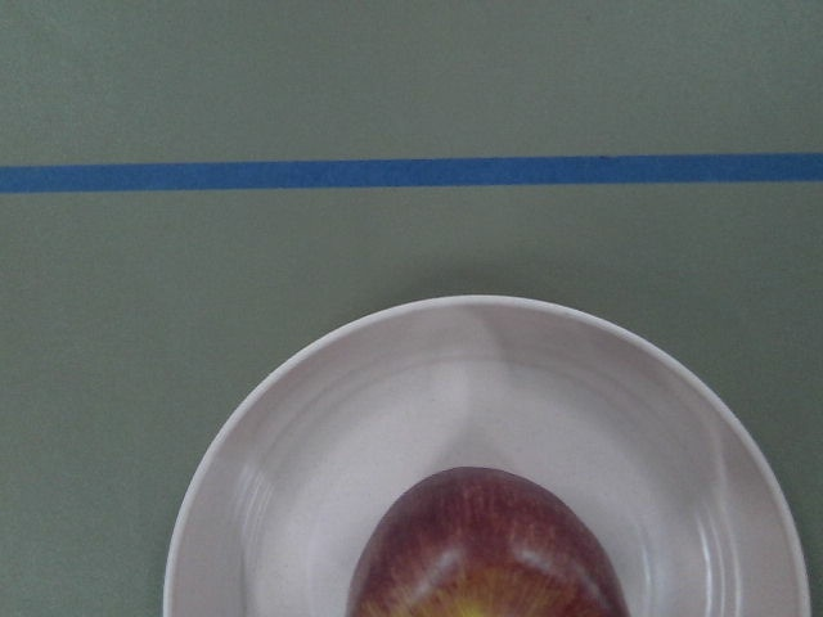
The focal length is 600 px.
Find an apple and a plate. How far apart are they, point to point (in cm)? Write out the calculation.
Apple: pixel (476, 543), depth ~ 14.4 cm
Plate: pixel (538, 391), depth ~ 20.6 cm
Offset in the image plane ~ 4.0 cm
Depth offset = 20.6 - 14.4 = 6.2 cm
Straight-line distance = sqrt(offset in the image plane**2 + depth offset**2) = sqrt(4.0**2 + 6.2**2) = 7.4 cm
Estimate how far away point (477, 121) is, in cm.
21.5
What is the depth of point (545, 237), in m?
0.213
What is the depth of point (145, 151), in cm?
22.1
